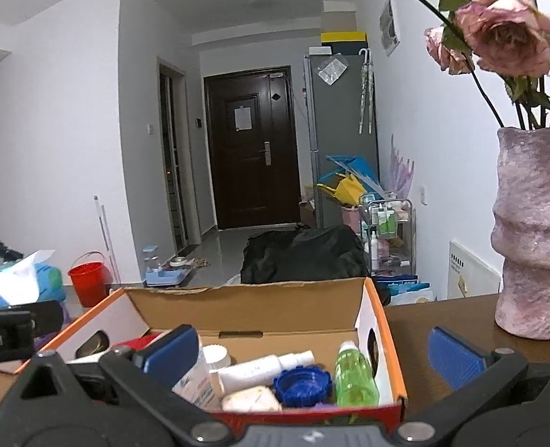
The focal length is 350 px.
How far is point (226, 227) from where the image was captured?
485.5 centimetres

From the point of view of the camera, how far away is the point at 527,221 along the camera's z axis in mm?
295

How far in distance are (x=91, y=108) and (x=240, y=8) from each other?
2.138 meters

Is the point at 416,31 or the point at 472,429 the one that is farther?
the point at 416,31

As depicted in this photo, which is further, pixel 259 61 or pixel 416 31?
pixel 259 61

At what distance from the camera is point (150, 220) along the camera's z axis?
9.911ft

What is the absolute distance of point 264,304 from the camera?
42.7 centimetres

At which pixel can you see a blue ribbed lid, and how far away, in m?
(302,384), 0.298 m

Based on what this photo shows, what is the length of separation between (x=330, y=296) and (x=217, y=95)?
4.569 m

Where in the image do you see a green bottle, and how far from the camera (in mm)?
(354,372), 267 mm

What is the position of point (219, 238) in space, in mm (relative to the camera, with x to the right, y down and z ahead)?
(-690, 182, 4316)

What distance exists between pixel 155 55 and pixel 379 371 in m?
3.620

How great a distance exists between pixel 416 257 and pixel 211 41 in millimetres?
3915

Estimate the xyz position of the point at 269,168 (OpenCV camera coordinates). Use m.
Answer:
(-0.075, -0.734, 4.655)

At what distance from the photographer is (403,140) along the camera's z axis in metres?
1.942

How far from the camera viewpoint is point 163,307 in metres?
0.450

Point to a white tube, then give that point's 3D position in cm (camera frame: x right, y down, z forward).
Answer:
[262,370], at (-1.4, 13.8, 31.4)

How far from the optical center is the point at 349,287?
40.7 cm

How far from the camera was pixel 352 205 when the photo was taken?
2.510 m

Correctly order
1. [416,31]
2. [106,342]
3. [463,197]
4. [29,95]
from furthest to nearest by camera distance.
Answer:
[29,95] → [416,31] → [463,197] → [106,342]
